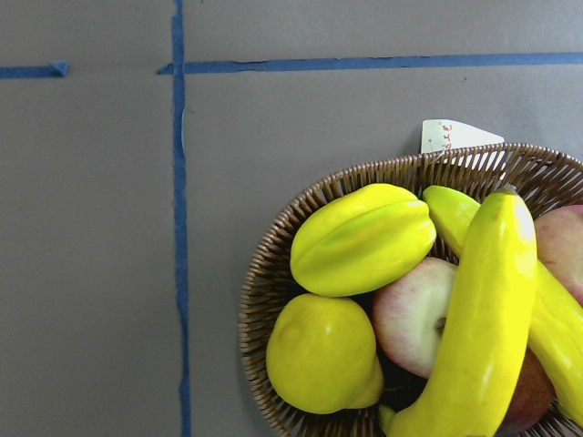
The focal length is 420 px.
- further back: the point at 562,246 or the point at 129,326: the point at 129,326
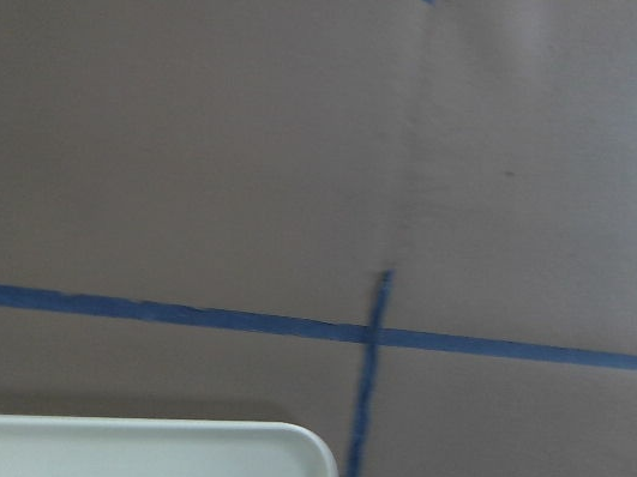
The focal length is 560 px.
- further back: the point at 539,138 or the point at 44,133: the point at 539,138
